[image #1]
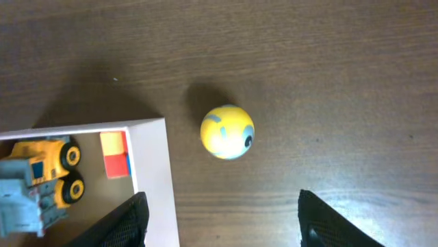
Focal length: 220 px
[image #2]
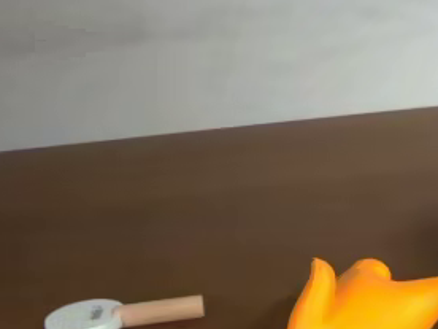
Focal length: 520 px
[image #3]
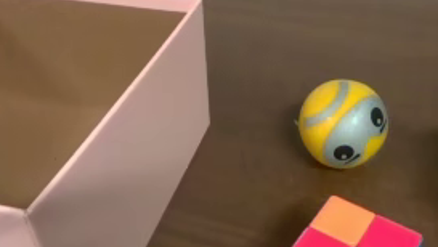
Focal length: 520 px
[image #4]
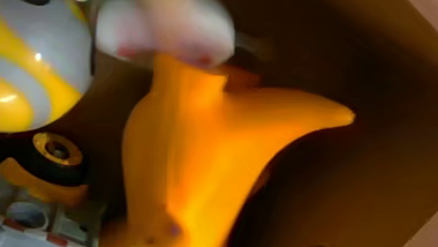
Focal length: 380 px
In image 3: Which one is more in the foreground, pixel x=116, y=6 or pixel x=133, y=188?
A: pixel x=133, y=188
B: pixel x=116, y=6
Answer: A
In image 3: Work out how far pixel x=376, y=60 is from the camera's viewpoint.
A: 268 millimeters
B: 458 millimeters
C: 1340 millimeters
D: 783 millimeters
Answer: B
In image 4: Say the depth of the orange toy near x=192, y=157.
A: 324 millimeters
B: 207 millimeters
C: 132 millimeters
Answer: C
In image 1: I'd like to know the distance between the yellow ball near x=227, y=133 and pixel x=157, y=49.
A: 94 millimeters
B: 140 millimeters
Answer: B
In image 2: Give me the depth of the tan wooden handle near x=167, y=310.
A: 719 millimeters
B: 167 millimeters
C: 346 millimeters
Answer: C
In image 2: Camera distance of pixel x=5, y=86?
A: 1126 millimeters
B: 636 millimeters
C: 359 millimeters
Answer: B
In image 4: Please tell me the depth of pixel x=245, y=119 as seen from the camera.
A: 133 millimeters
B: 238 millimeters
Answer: A
